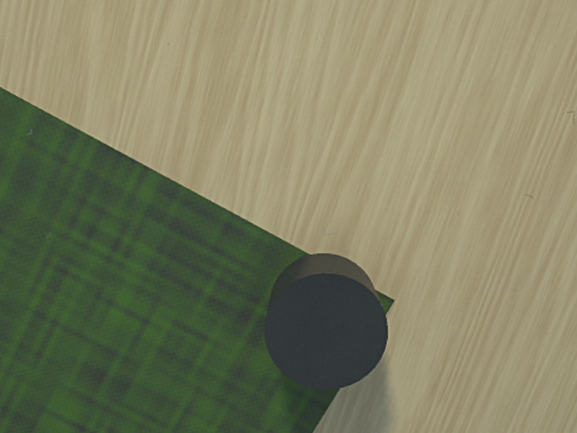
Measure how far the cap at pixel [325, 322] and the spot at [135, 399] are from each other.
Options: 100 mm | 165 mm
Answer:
100 mm
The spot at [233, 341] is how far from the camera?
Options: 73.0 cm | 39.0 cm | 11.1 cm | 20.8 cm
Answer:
20.8 cm
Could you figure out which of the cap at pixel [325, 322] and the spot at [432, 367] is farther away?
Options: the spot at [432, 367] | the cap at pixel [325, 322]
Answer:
the spot at [432, 367]
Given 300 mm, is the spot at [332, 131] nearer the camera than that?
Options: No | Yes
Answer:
Yes
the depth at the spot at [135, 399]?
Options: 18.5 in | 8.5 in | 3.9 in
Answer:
8.5 in
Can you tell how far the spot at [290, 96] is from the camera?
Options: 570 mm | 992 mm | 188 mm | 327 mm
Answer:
188 mm
